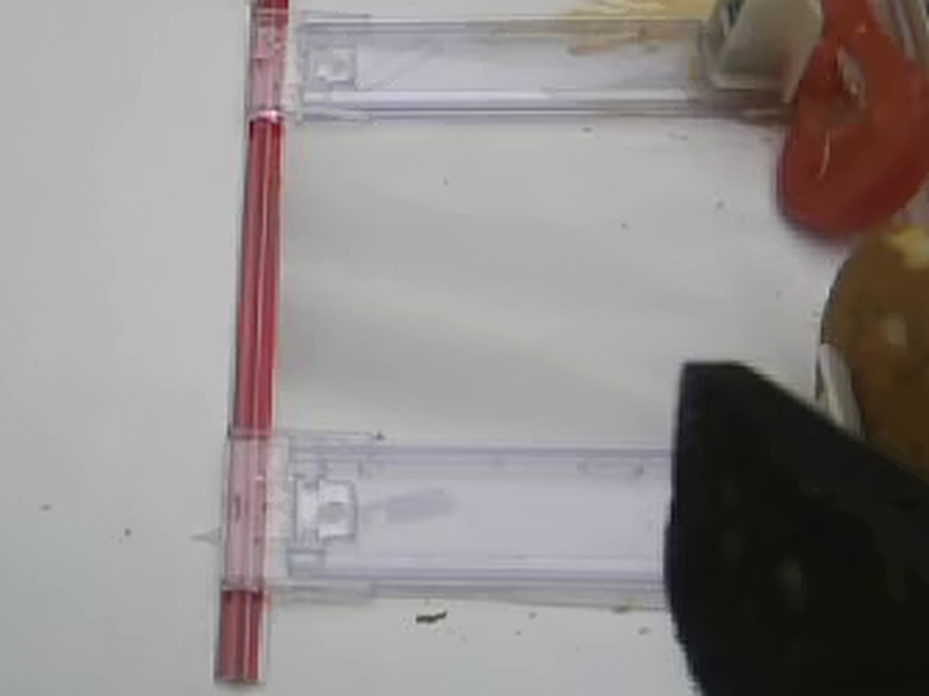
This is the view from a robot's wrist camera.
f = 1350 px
The forward distance from the fingertips along the gripper's axis to the red strip at (256, 298) is 22.7 cm.
The left/right displacement of the red strip at (256, 298) relative to the tool tip is 0.2 cm to the left.
